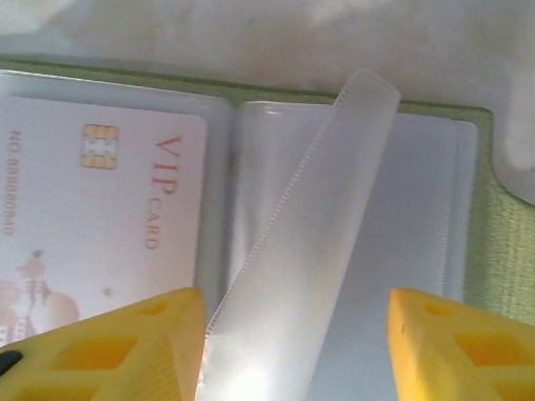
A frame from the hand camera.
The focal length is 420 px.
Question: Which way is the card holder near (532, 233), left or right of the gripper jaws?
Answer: right

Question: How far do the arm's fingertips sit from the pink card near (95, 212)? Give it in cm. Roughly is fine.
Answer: 6 cm from the fingertips.

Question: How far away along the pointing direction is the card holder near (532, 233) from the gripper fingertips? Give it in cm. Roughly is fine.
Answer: 4 cm ahead.

